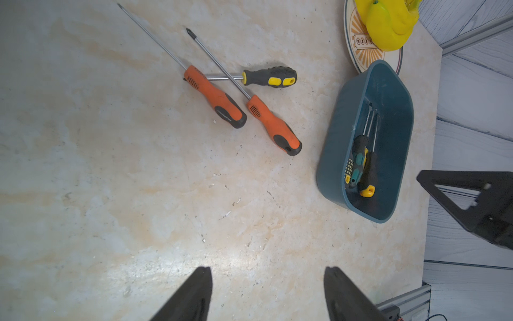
Suppose the black-handled screwdriver @ (367, 184) stays put and the thick orange screwdriver @ (227, 108) gets nudged toward it. Seen from the camera, does the thick orange screwdriver @ (227, 108) slide right or left?
Right.

Which of the thick orange screwdriver @ (227, 108) or the black-handled screwdriver @ (367, 184) could a straight wire from the camera reach using the shorter length?
The thick orange screwdriver.

For a time-of-flight sensor at the lens, would the black-handled screwdriver @ (367, 184) or the thick orange screwdriver @ (227, 108) return its echo earlier? Answer the black-handled screwdriver @ (367, 184) or the thick orange screwdriver @ (227, 108).
The thick orange screwdriver.

If you average the pixel positions of the black-handled screwdriver @ (367, 184) and the black grip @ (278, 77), is the result to the right or left of the black-handled screwdriver @ (367, 184)?
Left.

Scanning this photo from bottom to top, which of the black grip or the black-handled screwdriver @ (367, 184) do you reach last?
The black grip.

